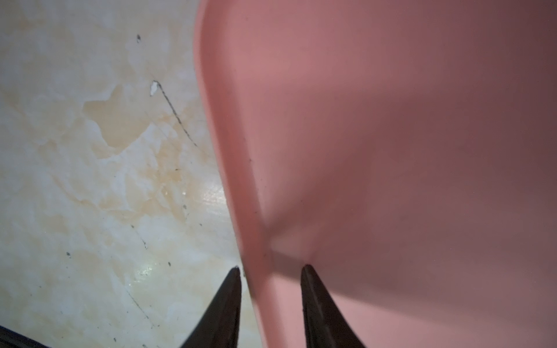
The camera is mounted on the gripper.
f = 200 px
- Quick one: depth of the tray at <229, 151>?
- Roughly 91 mm from the viewpoint.
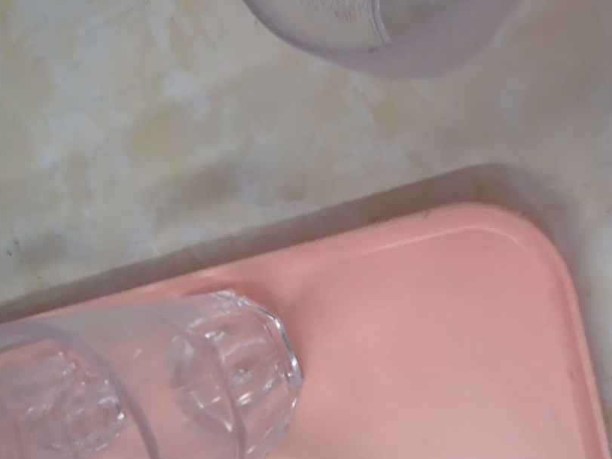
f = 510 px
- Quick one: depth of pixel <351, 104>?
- Roughly 196 mm from the viewpoint.
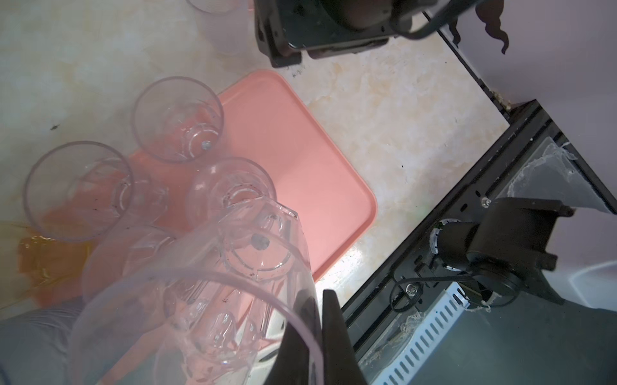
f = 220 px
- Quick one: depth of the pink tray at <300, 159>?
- Roughly 316 mm from the viewpoint.
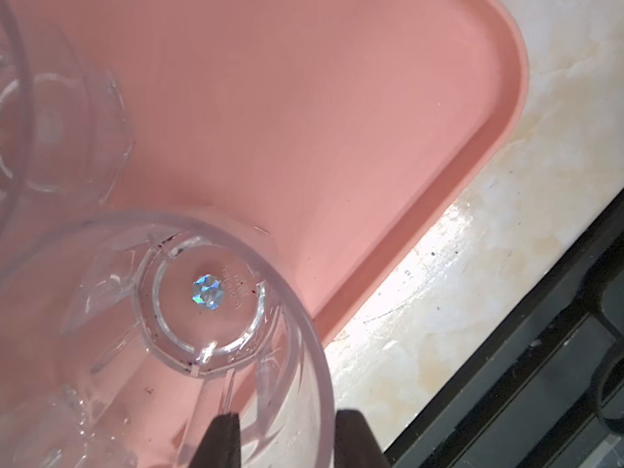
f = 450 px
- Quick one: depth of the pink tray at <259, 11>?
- Roughly 170 mm from the viewpoint.
